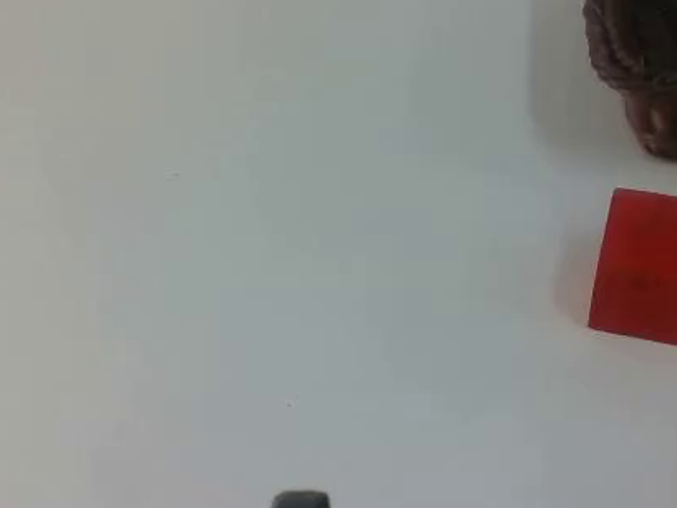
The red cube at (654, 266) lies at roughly 18 inches from the camera.
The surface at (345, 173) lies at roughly 22 inches from the camera.
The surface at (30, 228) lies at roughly 22 inches from the camera.
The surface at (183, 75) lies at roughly 25 inches from the camera.
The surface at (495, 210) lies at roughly 21 inches from the camera.
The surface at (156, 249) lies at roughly 21 inches from the camera.
